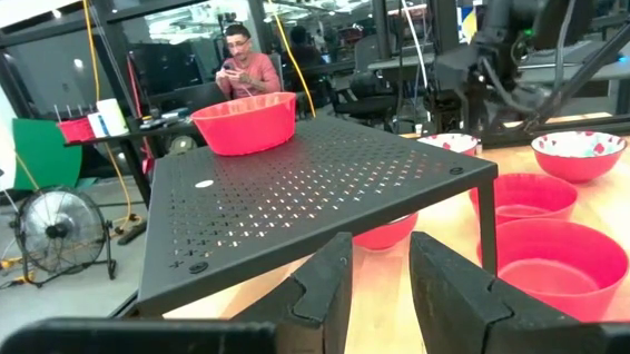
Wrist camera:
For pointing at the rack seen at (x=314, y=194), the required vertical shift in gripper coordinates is down.
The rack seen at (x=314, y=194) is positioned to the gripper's left.
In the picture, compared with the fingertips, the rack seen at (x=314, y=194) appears higher.
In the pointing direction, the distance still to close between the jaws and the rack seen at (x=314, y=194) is 145mm.
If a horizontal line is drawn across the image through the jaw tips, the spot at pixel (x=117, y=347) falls below it.
